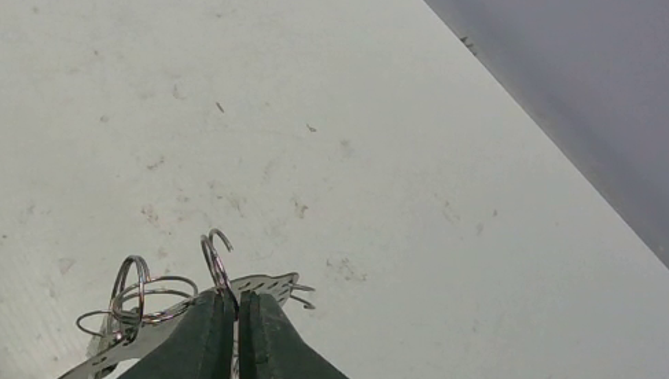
farther target (the spot at pixel (x=492, y=175), the spot at pixel (x=143, y=48)): The spot at pixel (x=492, y=175).
line length the spot at pixel (x=164, y=10) to the spot at pixel (x=396, y=131): 27 centimeters.
the spot at pixel (x=363, y=24) distance to camera: 72 centimeters.
greater camera distance (the spot at pixel (x=8, y=98), the spot at pixel (x=419, y=161)): The spot at pixel (x=419, y=161).
real distance the spot at pixel (x=419, y=161) to the spot at pixel (x=363, y=24): 19 centimeters.
the spot at pixel (x=164, y=10) camera distance: 60 centimeters.
distance from camera to the spot at pixel (x=396, y=131): 64 centimeters.
dist the spot at pixel (x=143, y=48) to the spot at pixel (x=8, y=98): 14 centimeters.
